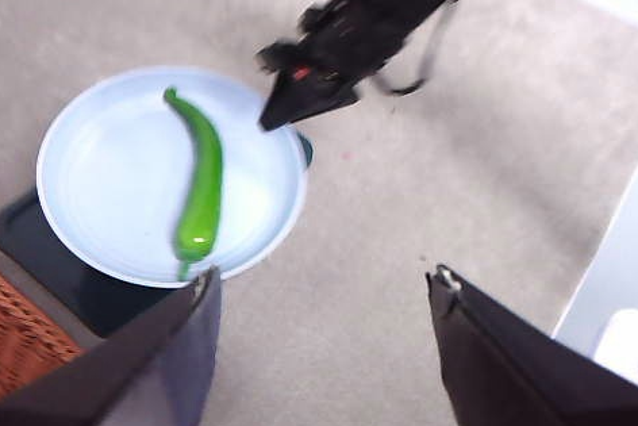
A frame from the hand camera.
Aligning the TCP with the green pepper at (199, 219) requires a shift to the left.
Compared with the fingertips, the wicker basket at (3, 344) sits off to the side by 22.7 cm left.
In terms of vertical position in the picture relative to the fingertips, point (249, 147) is further up.
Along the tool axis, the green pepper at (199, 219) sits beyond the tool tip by 31.6 cm.
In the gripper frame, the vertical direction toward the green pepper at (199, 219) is down.
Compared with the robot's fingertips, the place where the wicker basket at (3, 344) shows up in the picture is lower.
